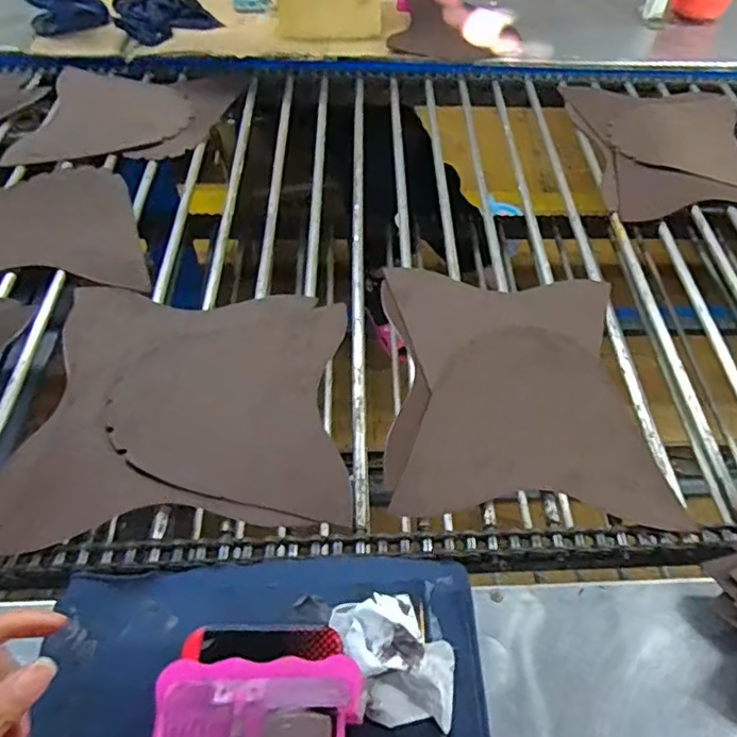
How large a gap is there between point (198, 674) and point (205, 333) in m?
0.41

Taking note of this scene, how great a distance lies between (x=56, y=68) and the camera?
1016mm

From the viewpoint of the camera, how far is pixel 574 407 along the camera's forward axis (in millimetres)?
628

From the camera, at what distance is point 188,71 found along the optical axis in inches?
40.09

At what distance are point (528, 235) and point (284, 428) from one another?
0.41 meters

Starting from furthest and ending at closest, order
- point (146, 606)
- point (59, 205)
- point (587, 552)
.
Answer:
point (59, 205)
point (587, 552)
point (146, 606)

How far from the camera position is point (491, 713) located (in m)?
0.44

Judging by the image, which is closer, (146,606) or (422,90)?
(146,606)

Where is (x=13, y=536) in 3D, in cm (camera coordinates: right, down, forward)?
(-29.2, 13.9, 53.7)

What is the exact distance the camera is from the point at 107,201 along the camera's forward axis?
0.85 meters

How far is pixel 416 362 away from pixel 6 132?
701 mm

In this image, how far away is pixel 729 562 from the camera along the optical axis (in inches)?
19.16

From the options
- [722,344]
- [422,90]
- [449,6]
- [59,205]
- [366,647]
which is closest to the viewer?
[366,647]

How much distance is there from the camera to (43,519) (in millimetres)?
546

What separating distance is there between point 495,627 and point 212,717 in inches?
9.15

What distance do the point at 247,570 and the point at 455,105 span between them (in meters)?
0.80

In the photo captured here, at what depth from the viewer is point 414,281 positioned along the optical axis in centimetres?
72.6

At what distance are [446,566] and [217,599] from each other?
0.18m

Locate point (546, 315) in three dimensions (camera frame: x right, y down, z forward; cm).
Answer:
(20.1, -6.0, 69.9)

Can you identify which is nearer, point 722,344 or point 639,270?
point 722,344

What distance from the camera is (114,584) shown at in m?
0.49

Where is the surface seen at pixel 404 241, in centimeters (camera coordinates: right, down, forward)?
(4.7, -16.0, 79.2)

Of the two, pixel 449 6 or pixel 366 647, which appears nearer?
pixel 366 647
